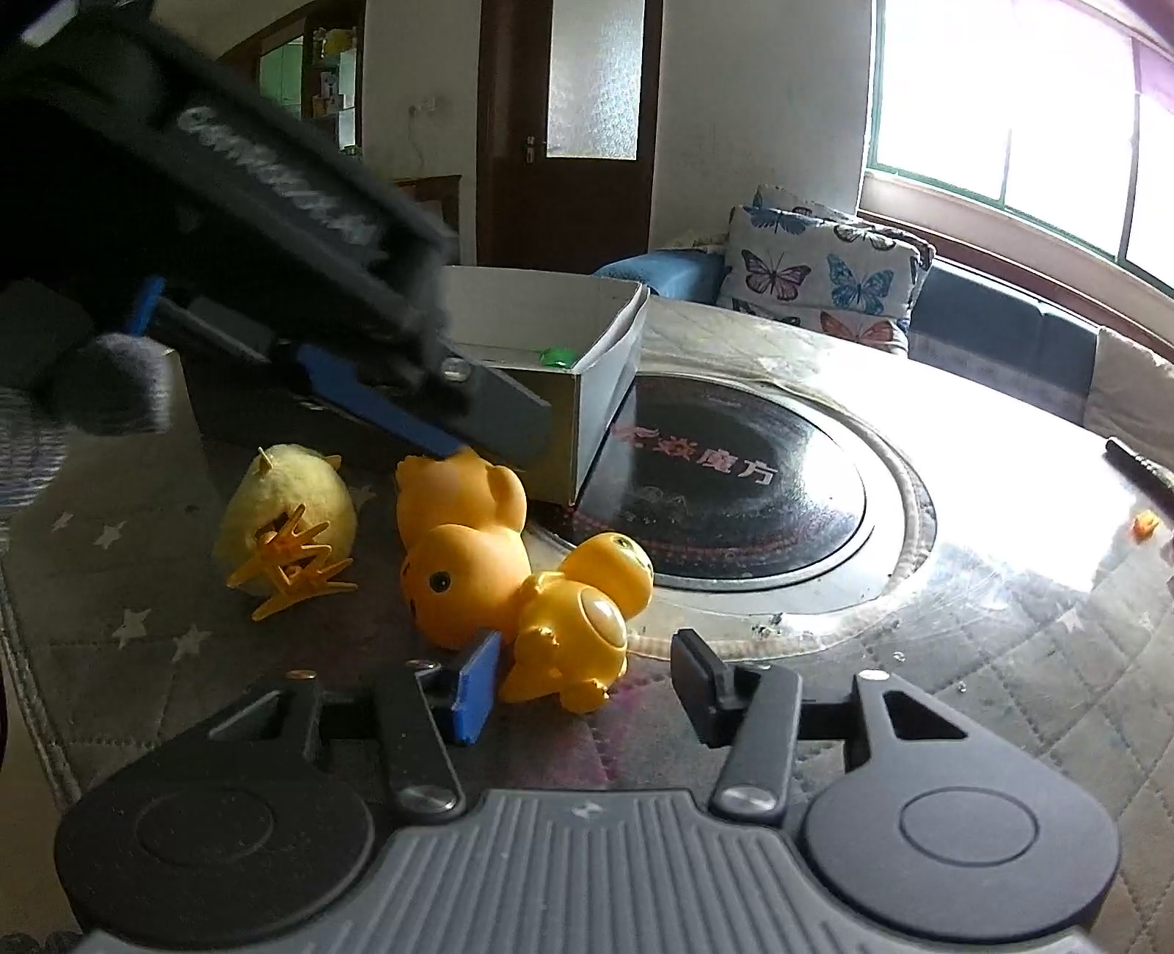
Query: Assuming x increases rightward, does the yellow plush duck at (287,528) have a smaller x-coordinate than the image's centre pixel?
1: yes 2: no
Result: 1
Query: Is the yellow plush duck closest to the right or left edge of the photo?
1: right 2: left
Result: 2
